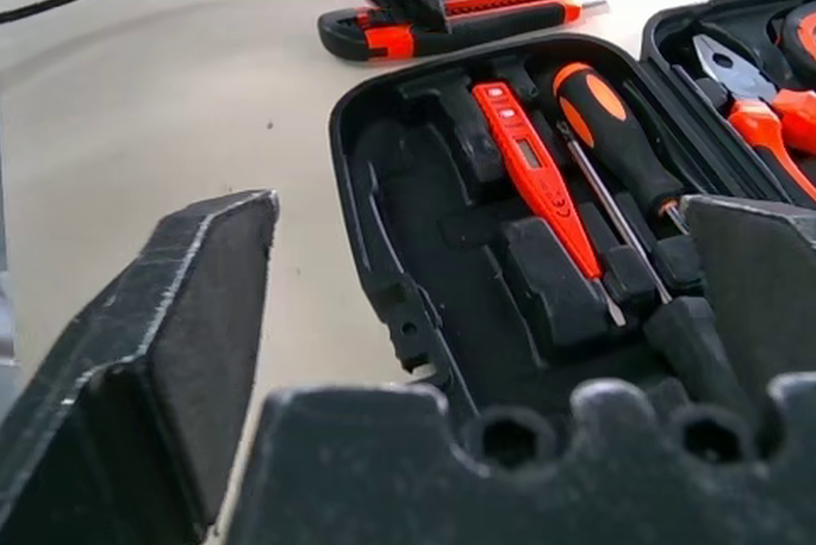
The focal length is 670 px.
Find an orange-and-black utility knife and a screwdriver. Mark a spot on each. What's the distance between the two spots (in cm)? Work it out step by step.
Orange-and-black utility knife: at (491, 14), depth: about 33.2 cm
Screwdriver: at (601, 119), depth: about 27.7 cm
Gap in the image plane: about 7.2 cm
Depth gap = 33.2 - 27.7 = 5.5 cm
Total distance = sqrt(gap in the image plane^2 + depth gap^2) = sqrt(7.2^2 + 5.5^2) = 9.1 cm
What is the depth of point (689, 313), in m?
0.216
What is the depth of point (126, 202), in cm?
28.2
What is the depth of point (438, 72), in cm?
29.6
